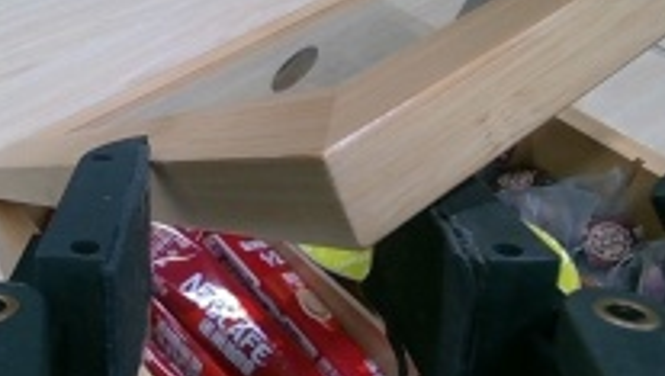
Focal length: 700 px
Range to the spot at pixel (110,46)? 44.9 cm.
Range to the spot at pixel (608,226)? 30.5 cm.
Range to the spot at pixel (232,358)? 21.7 cm.
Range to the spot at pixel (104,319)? 7.1 cm.
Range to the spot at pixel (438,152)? 9.6 cm.
